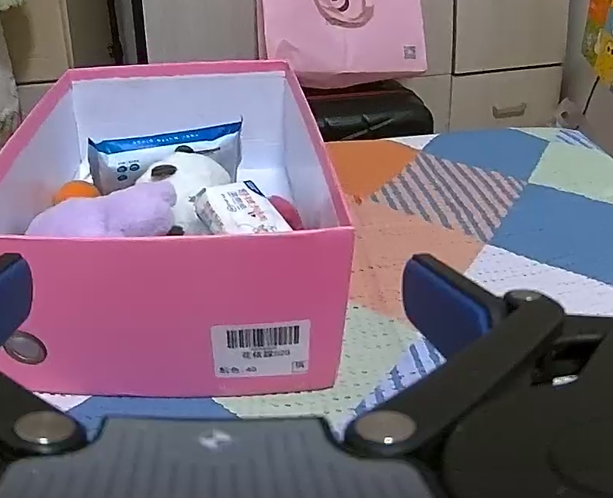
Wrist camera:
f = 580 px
depth reading for the spot at pixel (x=524, y=358)	0.083 m
which nearer the spot at pixel (x=180, y=261) or the spot at pixel (x=609, y=36)	the spot at pixel (x=180, y=261)
nearer of the spot at pixel (x=343, y=247) and the spot at pixel (x=562, y=64)	the spot at pixel (x=343, y=247)
